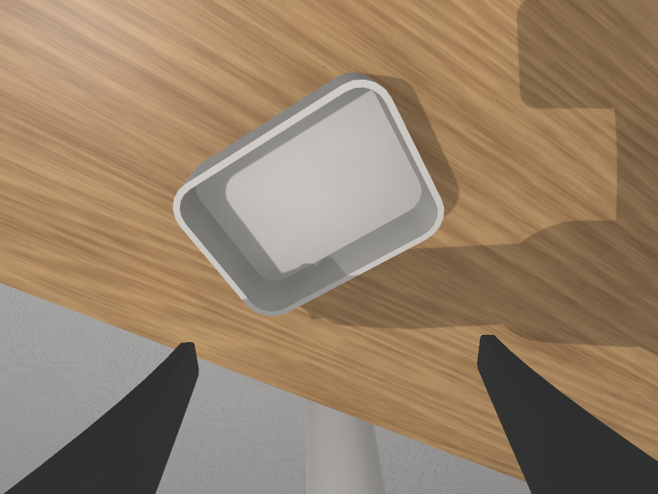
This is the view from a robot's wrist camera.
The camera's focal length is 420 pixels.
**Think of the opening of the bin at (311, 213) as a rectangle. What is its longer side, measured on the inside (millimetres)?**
81

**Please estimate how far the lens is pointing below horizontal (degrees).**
63

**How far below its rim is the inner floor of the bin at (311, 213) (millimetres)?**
24

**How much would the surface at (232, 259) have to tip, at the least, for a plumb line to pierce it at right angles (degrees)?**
90

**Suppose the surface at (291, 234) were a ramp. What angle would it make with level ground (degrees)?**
0

